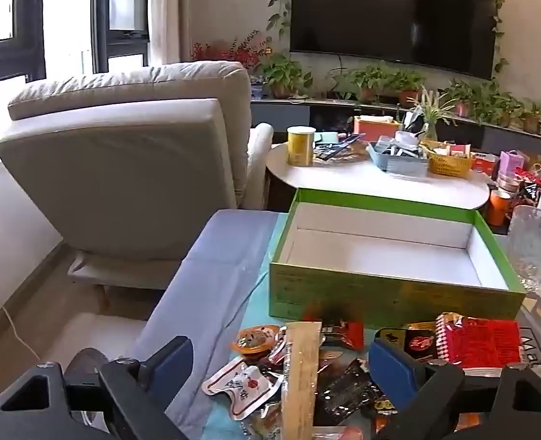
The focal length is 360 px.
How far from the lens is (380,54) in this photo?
2.41 m

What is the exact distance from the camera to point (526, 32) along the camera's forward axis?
2095 mm

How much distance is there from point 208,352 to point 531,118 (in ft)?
10.05

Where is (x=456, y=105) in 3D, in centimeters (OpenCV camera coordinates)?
(140.9, -90.8, 243.3)

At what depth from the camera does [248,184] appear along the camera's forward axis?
1000 millimetres

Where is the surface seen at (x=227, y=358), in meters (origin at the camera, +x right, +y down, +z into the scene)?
(-0.042, 0.132, 0.331)

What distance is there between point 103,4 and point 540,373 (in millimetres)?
2249

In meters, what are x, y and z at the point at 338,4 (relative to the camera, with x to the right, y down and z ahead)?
(0.476, -1.570, 2.262)

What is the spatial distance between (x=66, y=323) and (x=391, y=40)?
2.63m

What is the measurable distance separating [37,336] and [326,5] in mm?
2602

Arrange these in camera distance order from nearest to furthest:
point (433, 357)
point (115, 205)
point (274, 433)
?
point (274, 433)
point (433, 357)
point (115, 205)

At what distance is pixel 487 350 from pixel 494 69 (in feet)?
9.53

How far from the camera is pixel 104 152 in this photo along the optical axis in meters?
0.68

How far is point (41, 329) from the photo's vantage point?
1.02 m

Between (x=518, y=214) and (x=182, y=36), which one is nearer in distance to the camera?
(x=518, y=214)

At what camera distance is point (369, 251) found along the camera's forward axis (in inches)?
19.83

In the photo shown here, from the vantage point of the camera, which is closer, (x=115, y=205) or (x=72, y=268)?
(x=115, y=205)

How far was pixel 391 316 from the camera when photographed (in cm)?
35.4

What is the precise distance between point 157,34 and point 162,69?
175.4cm

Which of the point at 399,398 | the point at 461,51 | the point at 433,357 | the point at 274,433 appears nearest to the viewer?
the point at 399,398

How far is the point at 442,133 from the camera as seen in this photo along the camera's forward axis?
2452 millimetres

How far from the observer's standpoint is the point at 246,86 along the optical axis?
0.76 meters
